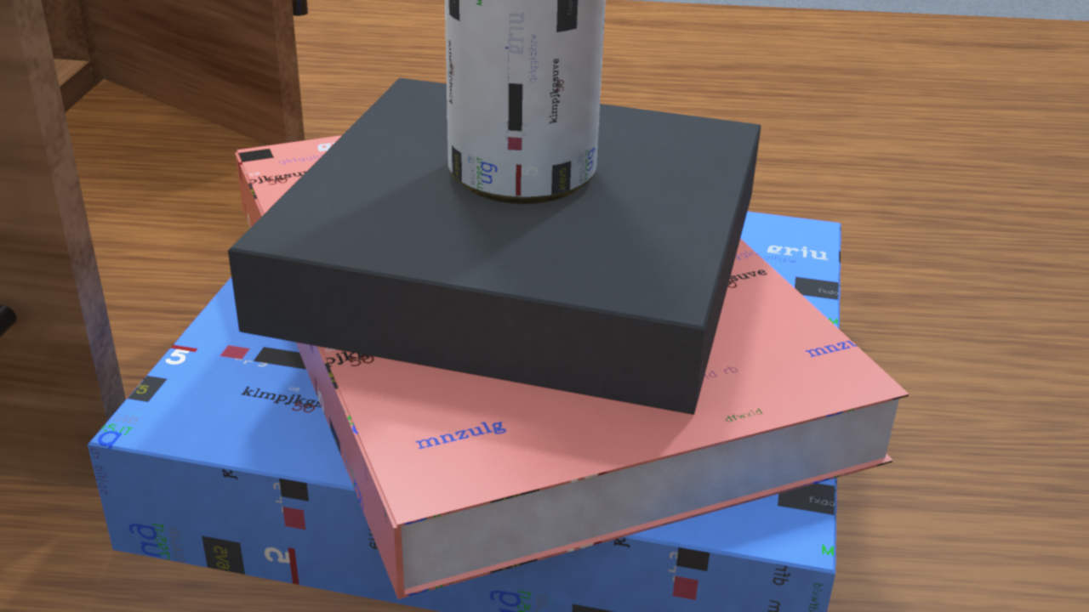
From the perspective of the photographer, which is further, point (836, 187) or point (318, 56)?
point (318, 56)

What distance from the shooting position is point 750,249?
449 millimetres

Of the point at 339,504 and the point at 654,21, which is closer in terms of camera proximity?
the point at 339,504

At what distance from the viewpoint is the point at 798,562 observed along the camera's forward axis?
350 mm

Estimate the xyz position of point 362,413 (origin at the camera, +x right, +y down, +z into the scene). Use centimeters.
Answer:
(-5.5, 3.3, 35.9)

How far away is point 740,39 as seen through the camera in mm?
863

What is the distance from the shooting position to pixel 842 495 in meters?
0.449

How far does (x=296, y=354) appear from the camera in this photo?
1.419 feet

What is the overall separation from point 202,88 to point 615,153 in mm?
358

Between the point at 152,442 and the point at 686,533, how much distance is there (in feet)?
0.581

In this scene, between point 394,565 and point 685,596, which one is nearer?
point 394,565

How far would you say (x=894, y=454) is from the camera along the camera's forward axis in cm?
47.0

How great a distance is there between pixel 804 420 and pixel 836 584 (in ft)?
0.269

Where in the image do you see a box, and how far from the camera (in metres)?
(505, 269), 0.368 metres

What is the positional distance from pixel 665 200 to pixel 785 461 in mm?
100

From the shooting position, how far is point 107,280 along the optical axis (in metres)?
0.564

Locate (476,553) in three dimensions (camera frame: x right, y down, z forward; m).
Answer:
(-0.020, 0.072, 0.339)

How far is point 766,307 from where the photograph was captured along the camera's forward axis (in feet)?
1.360
